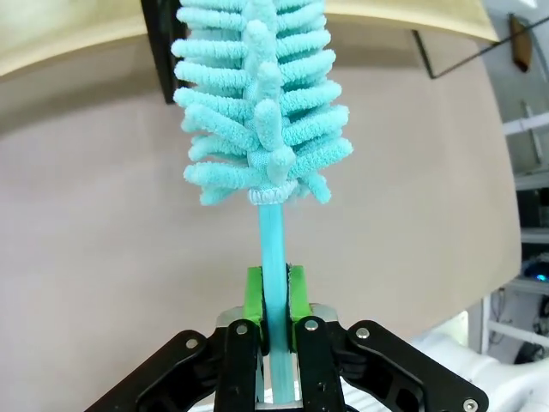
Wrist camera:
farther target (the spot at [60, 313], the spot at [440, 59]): The spot at [440, 59]
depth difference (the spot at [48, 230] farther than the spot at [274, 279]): 0.194m
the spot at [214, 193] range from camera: 0.122m
